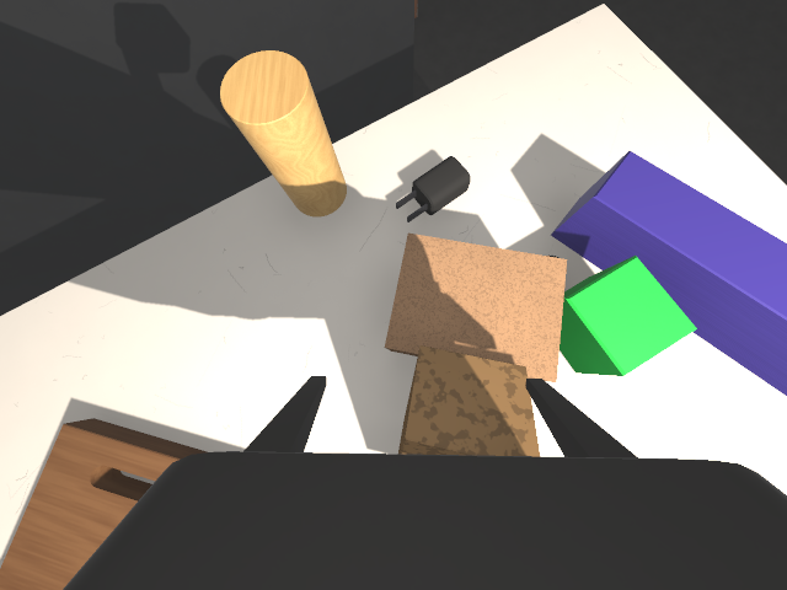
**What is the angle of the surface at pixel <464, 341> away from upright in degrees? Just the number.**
90

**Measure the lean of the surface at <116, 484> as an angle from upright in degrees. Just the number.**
0

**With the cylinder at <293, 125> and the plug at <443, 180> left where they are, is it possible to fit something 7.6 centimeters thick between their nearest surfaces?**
No

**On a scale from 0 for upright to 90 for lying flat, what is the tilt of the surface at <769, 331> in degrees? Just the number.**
0

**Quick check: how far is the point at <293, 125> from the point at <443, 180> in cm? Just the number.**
9.7

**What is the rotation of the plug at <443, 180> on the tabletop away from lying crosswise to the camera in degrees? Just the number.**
36

